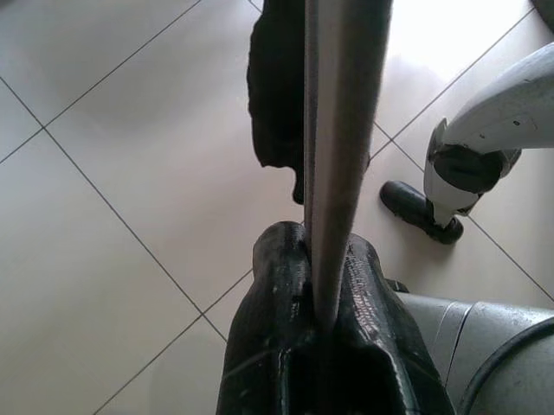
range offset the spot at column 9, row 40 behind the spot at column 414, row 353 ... 30.4 inches
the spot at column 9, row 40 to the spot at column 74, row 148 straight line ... 13.1 inches
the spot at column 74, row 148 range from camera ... 31.1 inches
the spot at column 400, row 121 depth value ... 31.8 inches
